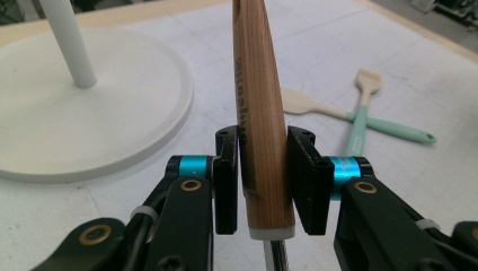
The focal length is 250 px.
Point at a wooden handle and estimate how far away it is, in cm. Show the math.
Location: (263, 138)
Edge pixels: (238, 121), (283, 117)
Apparent span = √((283 - 238)² + (121 - 117)²) = 45 px
Actual span ≈ 1.7 cm
Distance = focal length × actual span / apparent span = 250 × 1.7 / 45 = 9.4 cm
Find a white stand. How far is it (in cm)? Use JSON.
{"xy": [78, 132], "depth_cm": 20.3}
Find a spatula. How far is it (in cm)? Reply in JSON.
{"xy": [298, 103], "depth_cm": 28.2}
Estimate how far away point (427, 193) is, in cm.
23.2
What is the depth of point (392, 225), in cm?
5.5
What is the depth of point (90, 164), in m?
0.19
